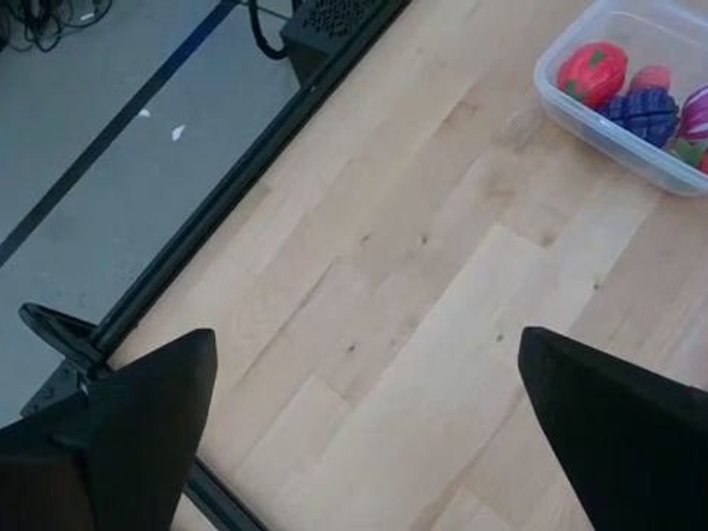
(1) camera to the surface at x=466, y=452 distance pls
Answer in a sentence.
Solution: The camera is separated from the surface at x=466, y=452 by 35.6cm.
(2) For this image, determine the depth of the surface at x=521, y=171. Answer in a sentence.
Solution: The surface at x=521, y=171 appears at a camera distance of 42.4cm.
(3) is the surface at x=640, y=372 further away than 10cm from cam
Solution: nope
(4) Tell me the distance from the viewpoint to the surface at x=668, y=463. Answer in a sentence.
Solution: The distance between the lens and the surface at x=668, y=463 is 6.8cm.
